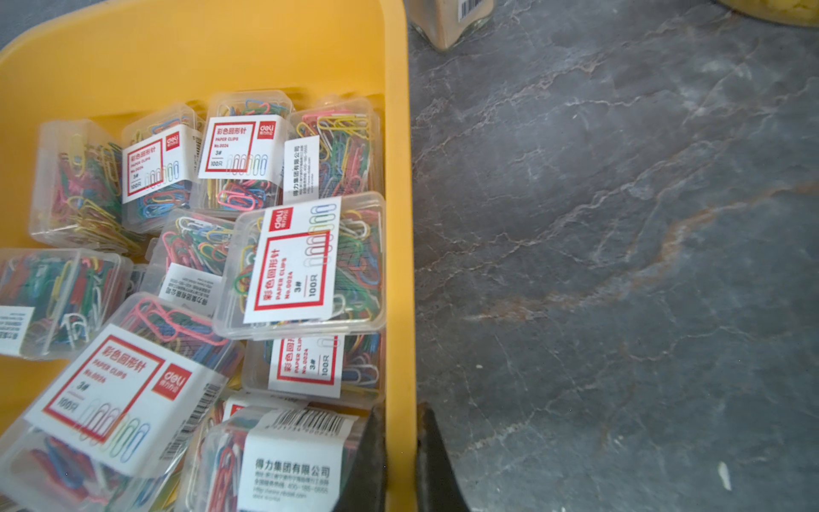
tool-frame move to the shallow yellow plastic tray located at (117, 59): 0.155 m to the left, 0.107 m up, 0.119 m forward
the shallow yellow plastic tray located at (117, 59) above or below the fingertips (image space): above
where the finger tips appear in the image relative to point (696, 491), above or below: above
